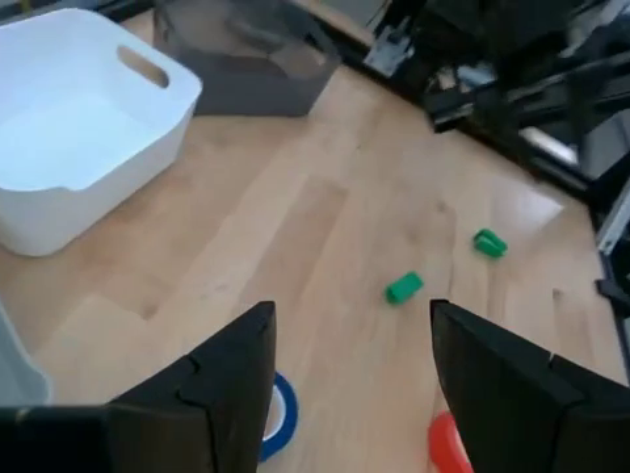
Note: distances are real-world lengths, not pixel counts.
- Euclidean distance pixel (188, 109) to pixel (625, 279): 789mm.
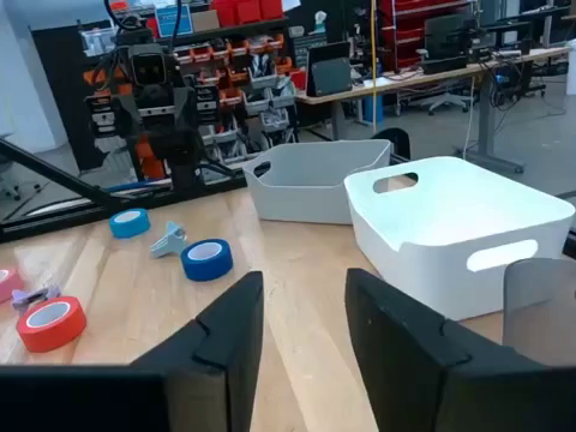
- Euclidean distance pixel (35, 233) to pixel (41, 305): 340mm.
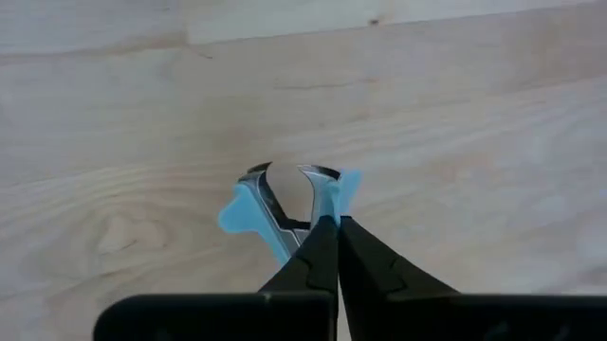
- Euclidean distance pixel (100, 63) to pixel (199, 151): 52mm.
